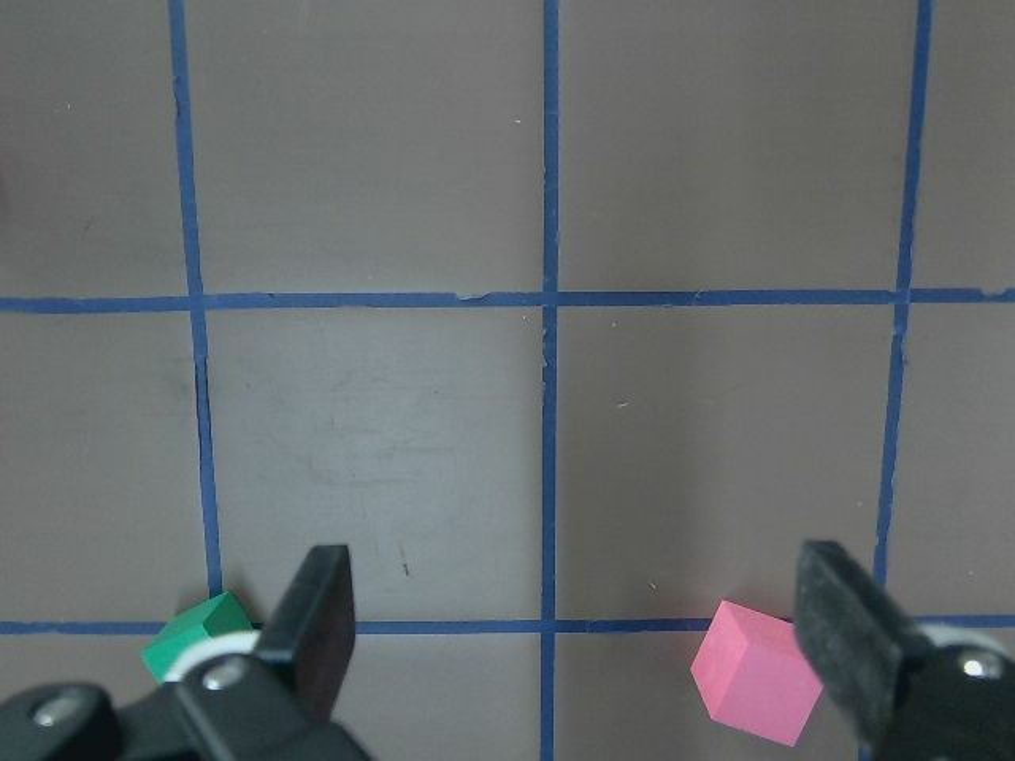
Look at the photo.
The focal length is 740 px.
(1) Find the true width of the pink cube at pixel x=758, y=688. No need to be exact.
Solution: approximately 8 centimeters
